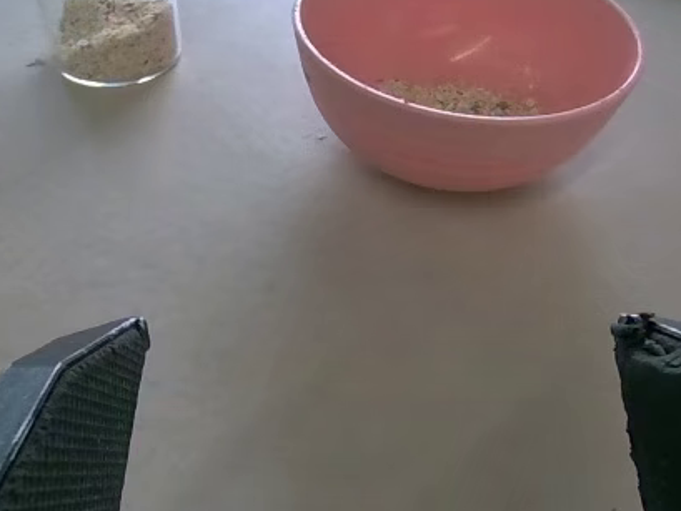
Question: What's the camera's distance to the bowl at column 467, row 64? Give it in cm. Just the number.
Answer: 31.2

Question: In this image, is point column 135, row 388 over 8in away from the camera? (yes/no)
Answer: no

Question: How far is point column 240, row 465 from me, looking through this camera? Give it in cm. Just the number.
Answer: 19.0

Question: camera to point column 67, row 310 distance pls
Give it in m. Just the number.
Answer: 0.229

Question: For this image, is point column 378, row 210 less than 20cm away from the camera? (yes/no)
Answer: no

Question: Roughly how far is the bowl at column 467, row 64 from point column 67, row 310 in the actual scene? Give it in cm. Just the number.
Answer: 20.5

